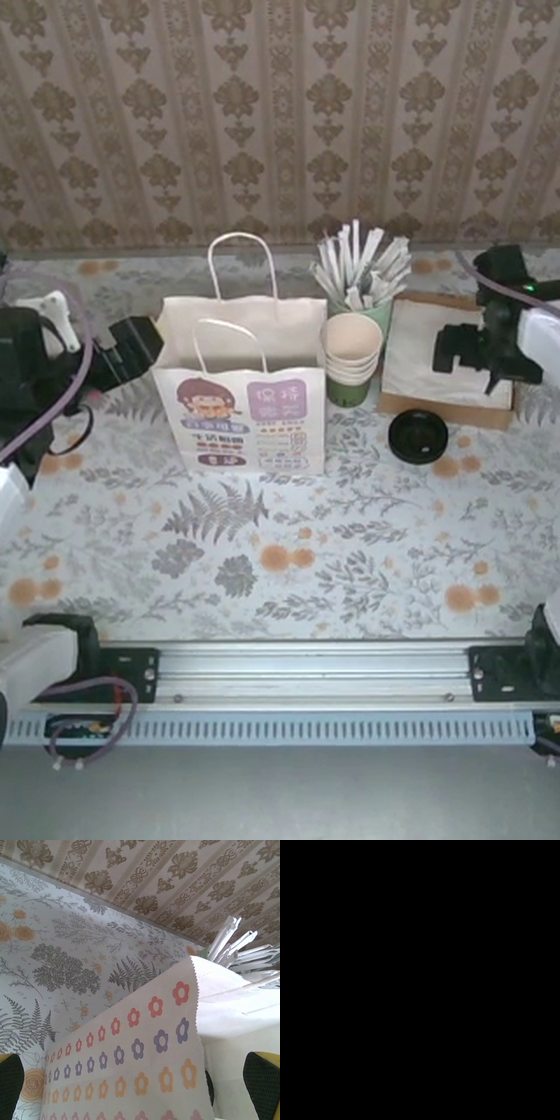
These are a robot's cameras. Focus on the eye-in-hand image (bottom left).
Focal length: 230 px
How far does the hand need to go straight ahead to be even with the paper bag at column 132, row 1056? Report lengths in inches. 2.0
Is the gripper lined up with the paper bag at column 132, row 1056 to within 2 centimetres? Nope
